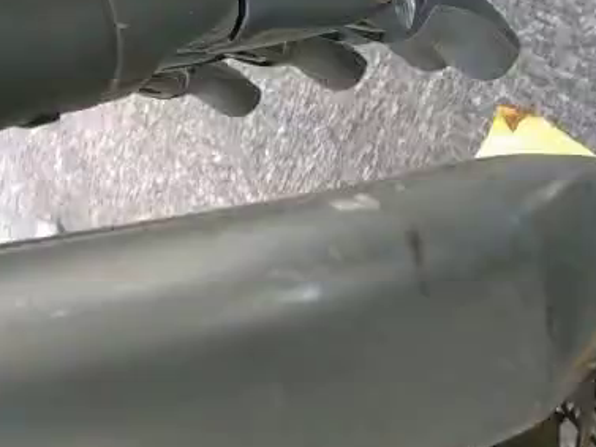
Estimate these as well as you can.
Q: Tell me how far into the scene the spot at pixel (569,22) sits, measured from the camera.
A: 0.600 metres.
Q: What's the depth of the spot at pixel (550,114) in this frame?
A: 0.622 metres.
Q: Depth to the spot at pixel (449,119), please.
A: 0.706 metres.
